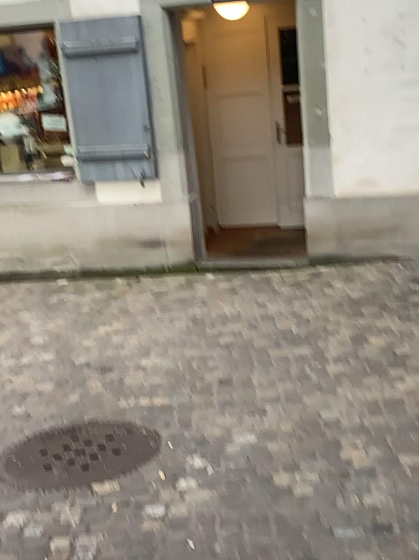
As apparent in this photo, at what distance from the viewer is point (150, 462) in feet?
12.1

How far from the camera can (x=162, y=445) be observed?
385 cm

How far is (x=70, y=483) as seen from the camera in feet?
11.8

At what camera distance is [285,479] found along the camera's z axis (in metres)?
3.39

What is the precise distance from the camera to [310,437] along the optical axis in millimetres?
3748
